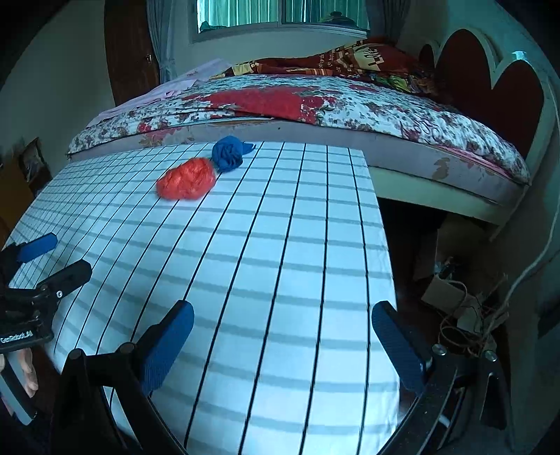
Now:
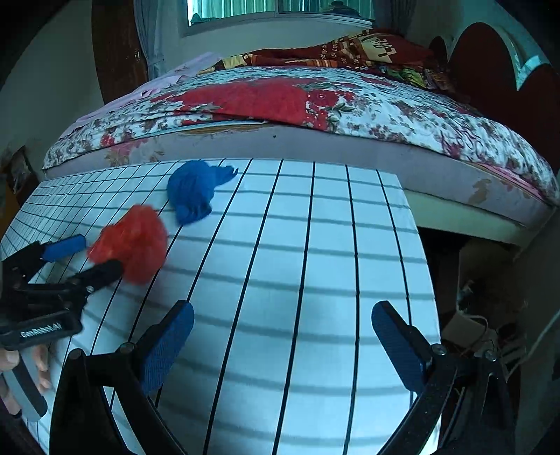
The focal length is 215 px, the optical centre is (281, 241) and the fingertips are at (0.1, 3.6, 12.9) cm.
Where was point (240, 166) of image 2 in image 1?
[255, 145]
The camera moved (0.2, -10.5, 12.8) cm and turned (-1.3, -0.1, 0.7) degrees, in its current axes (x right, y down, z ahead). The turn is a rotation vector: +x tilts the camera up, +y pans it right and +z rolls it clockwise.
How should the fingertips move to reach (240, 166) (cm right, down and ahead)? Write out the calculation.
In image 1: (255, 145)
Lens distortion: too large to triangulate
Estimated depth ≈ 28.6 cm
Right of the camera ≈ -5.7 cm
Down from the camera ≈ -10.6 cm
From the fingertips = (right, down, depth) - fingertips = (-5.7, -10.6, 28.6) - (0.1, 3.6, 12.9) = (-5.8, -14.2, 15.7) cm
If I closed now, would that point be between the fingertips? no
